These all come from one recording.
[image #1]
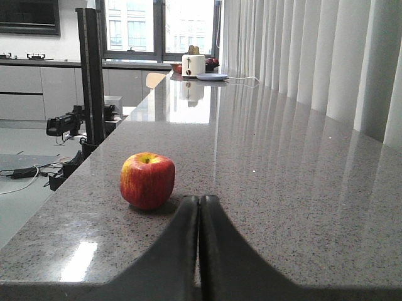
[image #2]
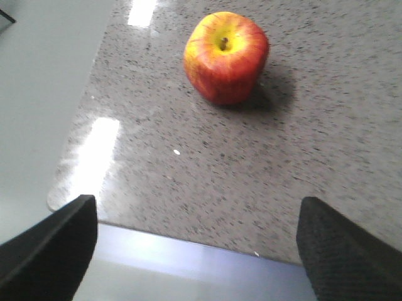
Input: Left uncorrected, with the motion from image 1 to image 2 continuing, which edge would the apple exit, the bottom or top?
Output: Top.
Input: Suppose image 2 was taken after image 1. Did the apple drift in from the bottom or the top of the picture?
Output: The bottom.
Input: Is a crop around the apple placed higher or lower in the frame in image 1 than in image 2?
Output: Lower.
